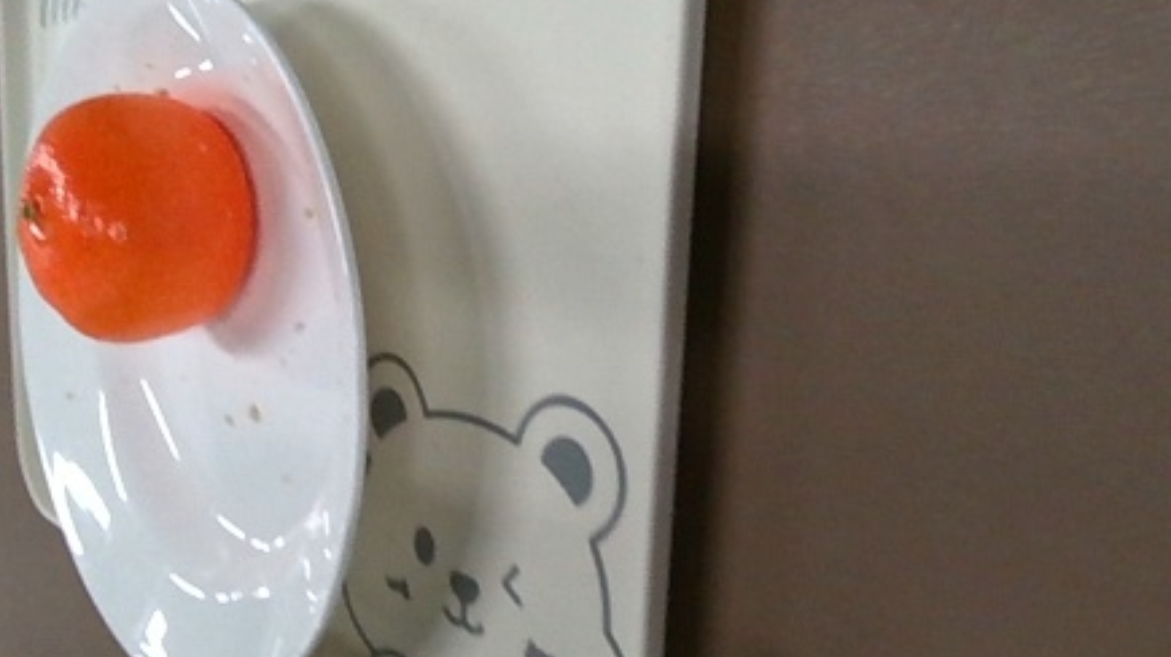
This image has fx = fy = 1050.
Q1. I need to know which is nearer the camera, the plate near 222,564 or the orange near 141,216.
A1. The orange, it seems.

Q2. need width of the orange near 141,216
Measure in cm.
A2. Approximately 6.6 centimetres.

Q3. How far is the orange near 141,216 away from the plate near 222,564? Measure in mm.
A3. Estimated: 134 millimetres.

